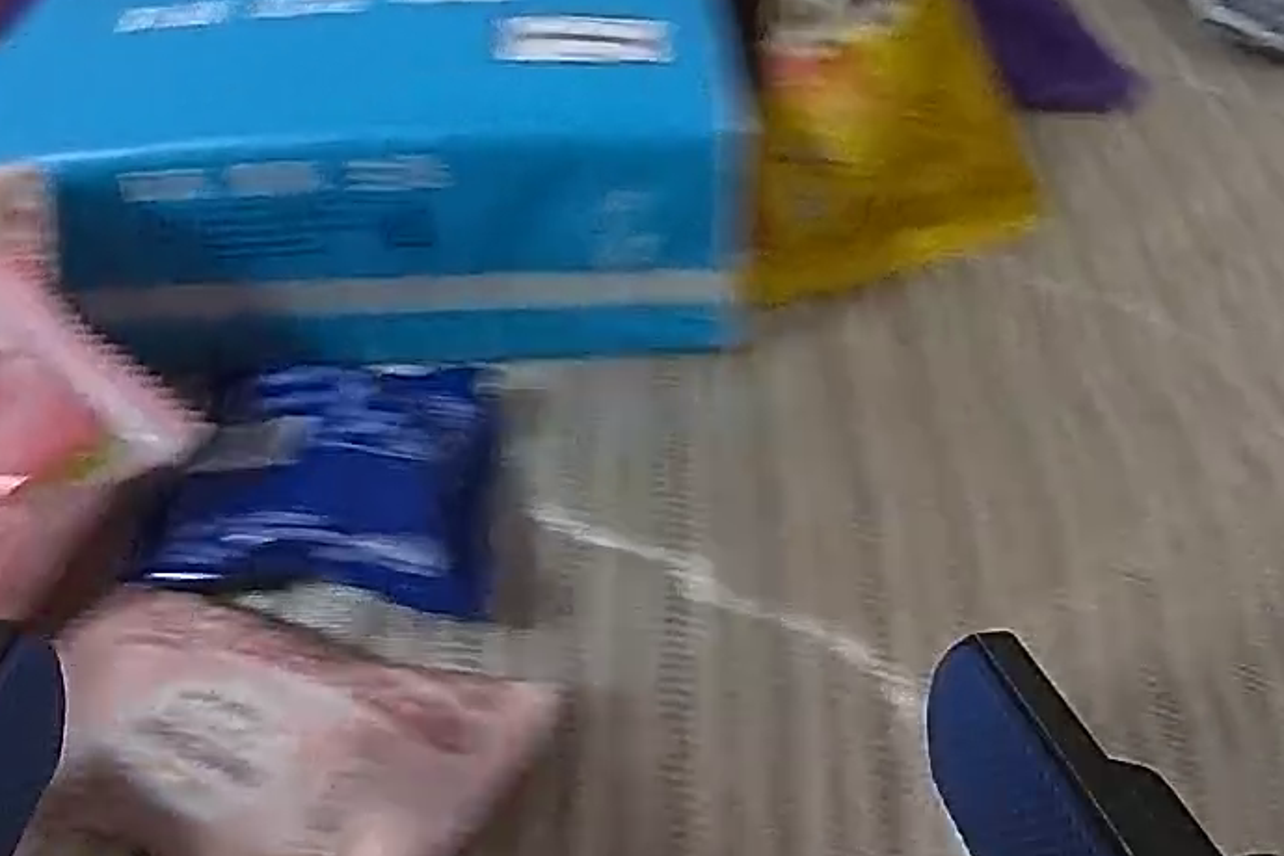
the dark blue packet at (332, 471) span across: 0.052 m
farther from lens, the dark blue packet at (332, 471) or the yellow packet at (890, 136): the yellow packet
